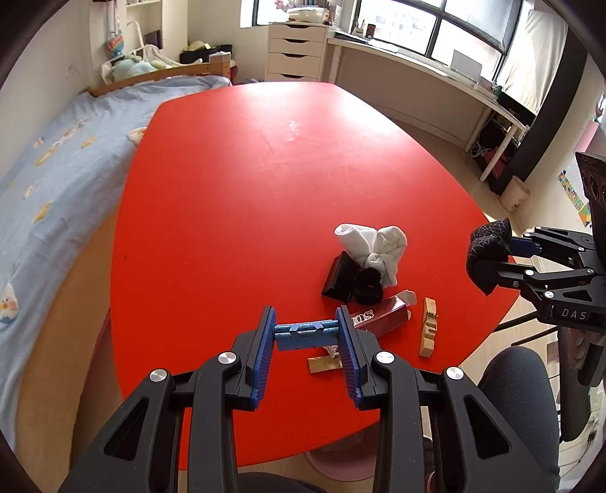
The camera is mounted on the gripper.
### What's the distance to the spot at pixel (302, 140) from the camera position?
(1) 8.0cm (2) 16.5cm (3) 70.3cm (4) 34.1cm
(4)

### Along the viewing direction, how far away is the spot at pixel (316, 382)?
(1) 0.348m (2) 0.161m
(2)

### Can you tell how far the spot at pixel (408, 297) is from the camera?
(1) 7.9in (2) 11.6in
(1)

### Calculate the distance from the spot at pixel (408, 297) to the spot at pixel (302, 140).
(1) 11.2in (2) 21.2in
(1)

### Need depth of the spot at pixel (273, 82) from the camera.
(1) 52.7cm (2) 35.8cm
(1)

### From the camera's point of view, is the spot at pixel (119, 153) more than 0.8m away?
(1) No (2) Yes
(1)

